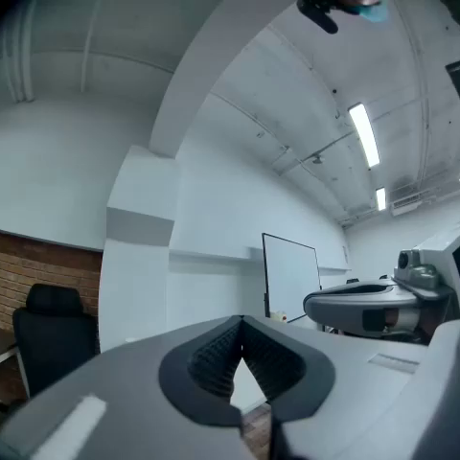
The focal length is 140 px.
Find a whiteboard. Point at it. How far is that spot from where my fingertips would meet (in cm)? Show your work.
Where the fingertips would meet: pixel (250, 311), depth ≈ 11.0 cm
Whiteboard: pixel (289, 272), depth ≈ 150.5 cm
Ahead = object depth - fingertip depth = 150.5 - 11.0 = 139.5 cm
Right of the fingertips ≈ 53.1 cm
Down from the fingertips ≈ 25.0 cm
Straight-line distance = sqrt(ahead^2 + right^2 + down^2) = sqrt(139.5^2 + 53.1^2 + 25.0^2) = 151.3 cm
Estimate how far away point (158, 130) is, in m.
0.74
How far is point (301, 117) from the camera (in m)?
1.54
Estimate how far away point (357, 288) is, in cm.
14.6
